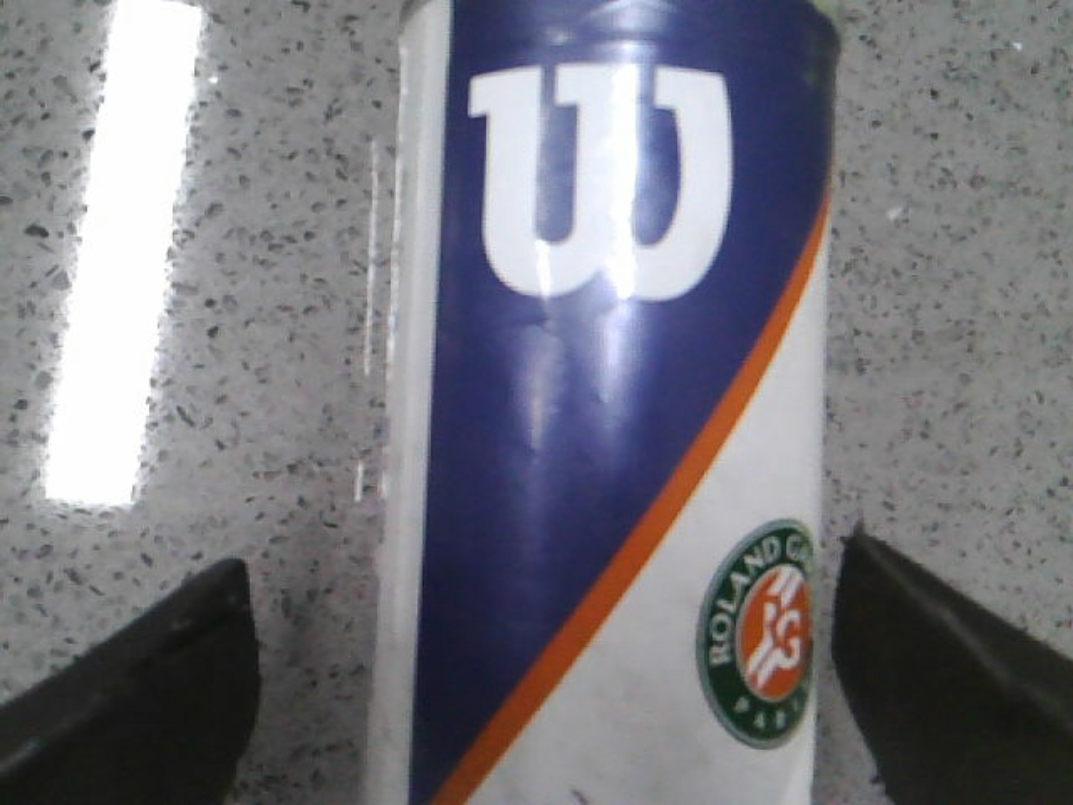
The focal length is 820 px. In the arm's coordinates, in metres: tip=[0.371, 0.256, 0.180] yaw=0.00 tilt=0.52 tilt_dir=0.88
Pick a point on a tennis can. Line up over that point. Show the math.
Tennis can: pixel (597, 557)
Where the gripper would land: (552, 609)
Gap right in the picture: about -0.002 m
Gap up in the picture: about 0.011 m
Picture right, in the arm's axes = (cos(yaw), sin(yaw)) = (cos(0.00), sin(0.00)) = (1.000, 0.000)
Picture up, in the arm's axes = (-sin(yaw), cos(yaw)) = (0.000, 1.000)
Move = gap right * picture right + gap up * picture up = -0.002 * (1.000, 0.000) + 0.011 * (0.000, 1.000) = (-0.002, 0.011) m
New position = tip + move = (0.371, 0.256) + (-0.002, 0.011) = (0.369, 0.267) m
Distance to move = sqrt((-0.002)^2 + 0.011^2) = 0.011 m
Lined up before the move (within 0.02 m)? 0.011 < 0.02, so yes
